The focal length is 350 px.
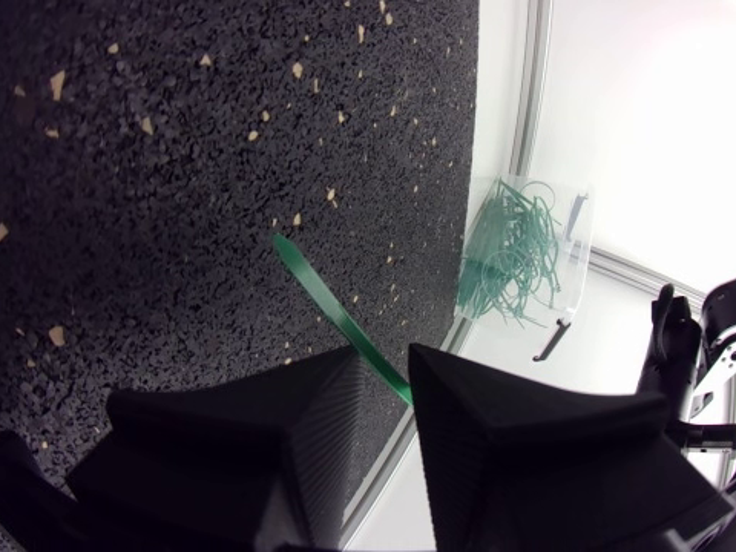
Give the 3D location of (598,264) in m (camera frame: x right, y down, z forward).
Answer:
(0.565, -0.022, 0.722)

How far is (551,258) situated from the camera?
16.67 inches

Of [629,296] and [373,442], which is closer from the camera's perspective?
[373,442]

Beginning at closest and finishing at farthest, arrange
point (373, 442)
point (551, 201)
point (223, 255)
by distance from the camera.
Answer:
1. point (223, 255)
2. point (373, 442)
3. point (551, 201)

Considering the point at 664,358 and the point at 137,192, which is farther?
the point at 664,358

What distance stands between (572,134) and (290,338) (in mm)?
686

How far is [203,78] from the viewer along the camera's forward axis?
73 mm

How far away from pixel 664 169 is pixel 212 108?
0.773 metres

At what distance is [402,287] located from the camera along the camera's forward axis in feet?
0.908

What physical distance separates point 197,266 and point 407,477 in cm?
59.4

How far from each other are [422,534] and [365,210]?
579 mm

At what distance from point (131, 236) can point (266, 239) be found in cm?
5.4

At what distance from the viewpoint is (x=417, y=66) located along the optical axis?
0.163 m

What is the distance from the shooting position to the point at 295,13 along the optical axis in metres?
0.085

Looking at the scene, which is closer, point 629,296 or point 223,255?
point 223,255

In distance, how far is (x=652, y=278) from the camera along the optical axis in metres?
0.650

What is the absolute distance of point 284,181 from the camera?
0.118 metres

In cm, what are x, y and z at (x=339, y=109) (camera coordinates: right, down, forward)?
(-1.2, -6.6, 12.7)

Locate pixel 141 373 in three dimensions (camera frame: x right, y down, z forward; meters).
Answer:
(-0.070, 0.031, 0.089)

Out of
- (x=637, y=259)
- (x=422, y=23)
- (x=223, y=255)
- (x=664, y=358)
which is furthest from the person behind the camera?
(x=637, y=259)

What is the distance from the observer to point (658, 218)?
568mm

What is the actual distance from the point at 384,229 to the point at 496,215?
0.351 metres

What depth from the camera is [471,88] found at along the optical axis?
25.0 centimetres
